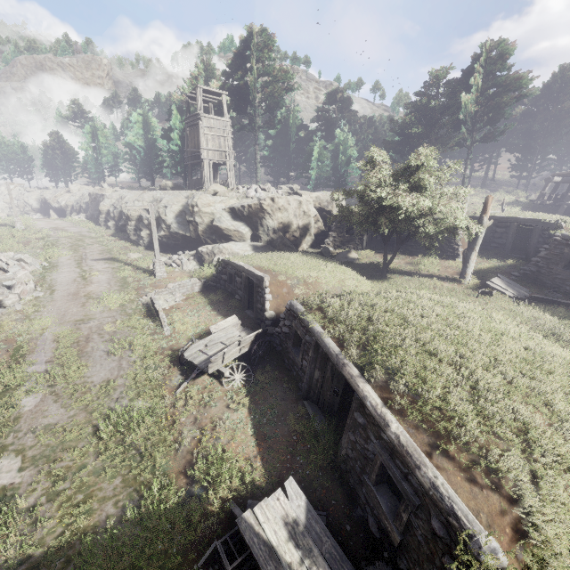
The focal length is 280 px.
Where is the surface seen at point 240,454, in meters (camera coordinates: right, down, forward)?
(-1.19, 4.48, 7.52)

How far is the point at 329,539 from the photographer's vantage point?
600 cm

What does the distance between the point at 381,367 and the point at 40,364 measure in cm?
1227

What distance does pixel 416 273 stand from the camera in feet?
59.1

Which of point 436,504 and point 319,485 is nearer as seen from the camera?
point 436,504

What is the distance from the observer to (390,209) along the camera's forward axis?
14.9 m

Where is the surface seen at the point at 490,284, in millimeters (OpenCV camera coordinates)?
(10872, -24, 15094)

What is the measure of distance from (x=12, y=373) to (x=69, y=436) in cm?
413

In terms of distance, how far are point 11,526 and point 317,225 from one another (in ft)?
81.3

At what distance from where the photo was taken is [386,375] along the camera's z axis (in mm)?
7031

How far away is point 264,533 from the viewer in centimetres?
597

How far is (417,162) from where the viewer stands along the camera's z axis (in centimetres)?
1439

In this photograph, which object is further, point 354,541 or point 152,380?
point 152,380

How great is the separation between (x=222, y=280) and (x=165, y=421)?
9.69 m

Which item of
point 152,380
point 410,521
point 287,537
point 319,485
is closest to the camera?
point 410,521

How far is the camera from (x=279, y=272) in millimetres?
14188

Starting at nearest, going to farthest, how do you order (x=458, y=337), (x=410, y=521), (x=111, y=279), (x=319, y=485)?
(x=410, y=521) < (x=319, y=485) < (x=458, y=337) < (x=111, y=279)

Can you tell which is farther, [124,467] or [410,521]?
[124,467]

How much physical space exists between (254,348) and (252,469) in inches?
169

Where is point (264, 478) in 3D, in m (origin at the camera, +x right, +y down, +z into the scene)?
(-0.54, 5.18, 7.62)

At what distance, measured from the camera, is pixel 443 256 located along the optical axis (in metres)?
19.7

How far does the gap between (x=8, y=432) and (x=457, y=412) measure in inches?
469

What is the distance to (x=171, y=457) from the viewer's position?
8000mm
